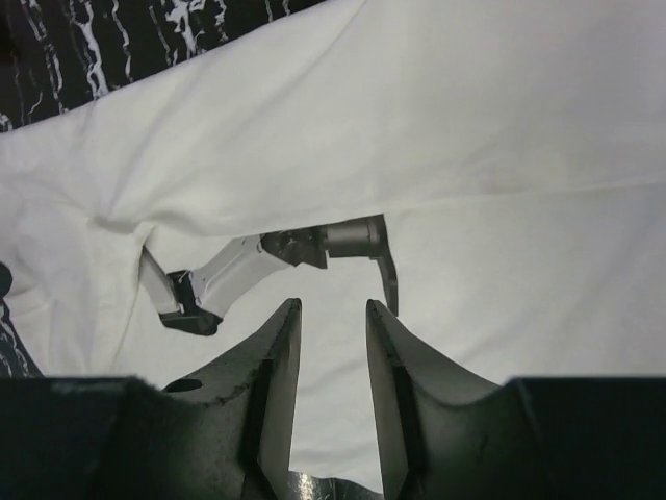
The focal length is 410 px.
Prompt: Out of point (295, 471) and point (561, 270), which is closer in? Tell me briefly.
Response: Between point (295, 471) and point (561, 270), the one that comes first in depth is point (561, 270).

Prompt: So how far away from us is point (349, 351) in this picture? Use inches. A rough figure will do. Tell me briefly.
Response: Looking through the camera, point (349, 351) is about 12 in away.

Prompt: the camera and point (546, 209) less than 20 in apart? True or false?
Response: true

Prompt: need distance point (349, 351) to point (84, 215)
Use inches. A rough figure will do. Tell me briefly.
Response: The distance of point (349, 351) from point (84, 215) is about 11 in.

